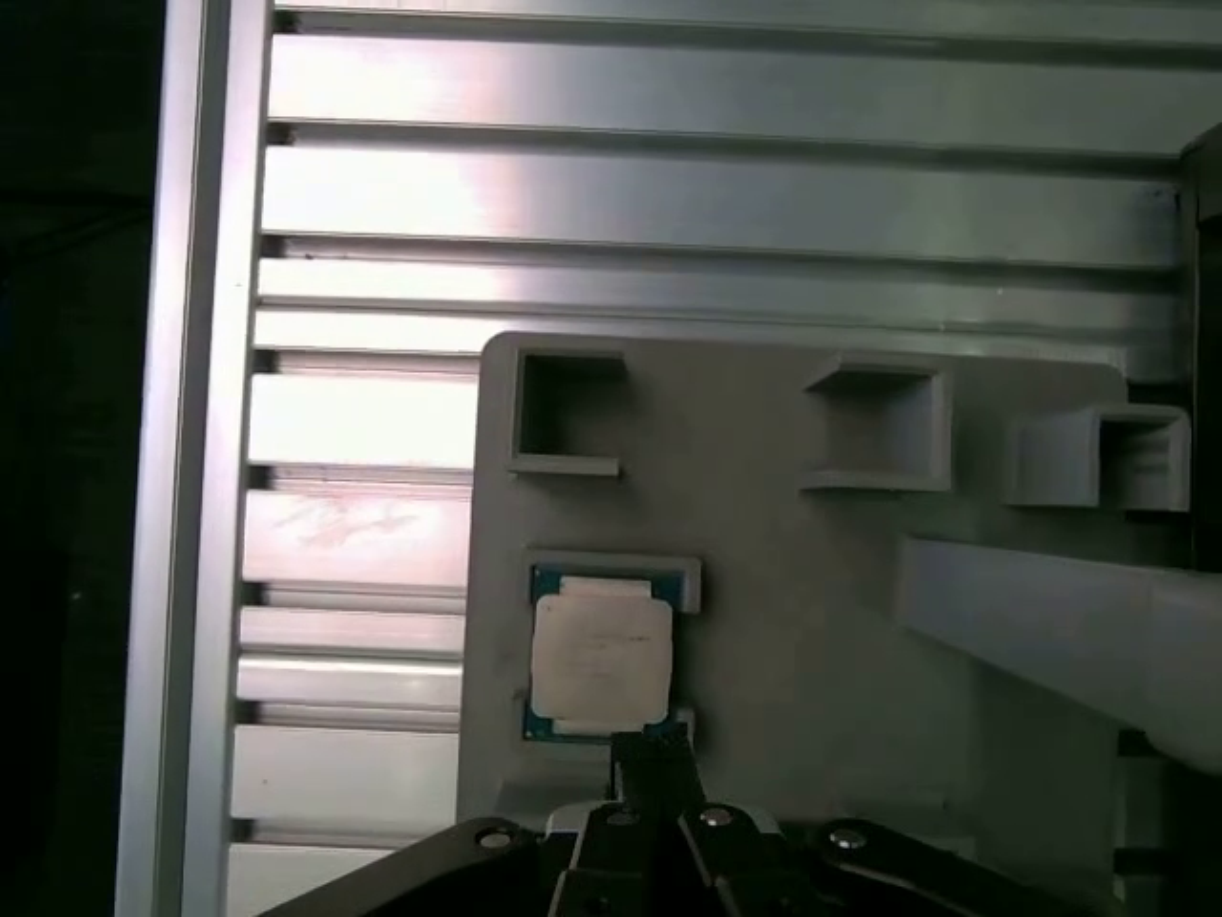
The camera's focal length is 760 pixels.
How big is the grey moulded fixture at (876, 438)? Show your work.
Actual span ≈ 3.9 cm
Opposite edges: (876, 354), (876, 490)
Apparent span = 490 − 354 = 136 px
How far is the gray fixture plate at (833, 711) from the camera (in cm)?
25.1
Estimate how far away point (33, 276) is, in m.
1.10
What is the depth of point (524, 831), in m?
0.11
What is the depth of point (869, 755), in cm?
24.9
